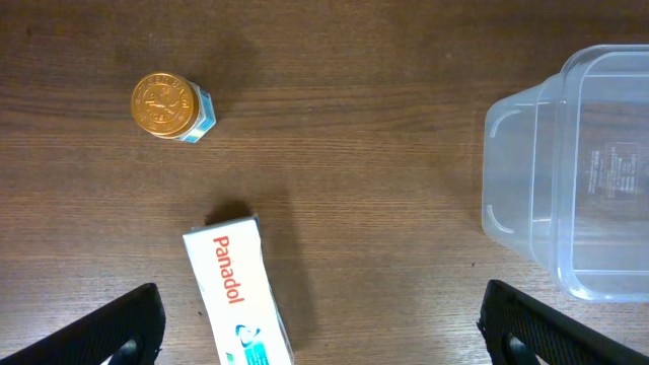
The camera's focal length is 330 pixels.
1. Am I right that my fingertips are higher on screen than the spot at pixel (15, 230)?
No
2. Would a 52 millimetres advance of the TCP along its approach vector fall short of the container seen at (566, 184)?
Yes
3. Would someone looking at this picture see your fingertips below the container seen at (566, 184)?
Yes
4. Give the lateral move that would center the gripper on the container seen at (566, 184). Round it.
12 centimetres right
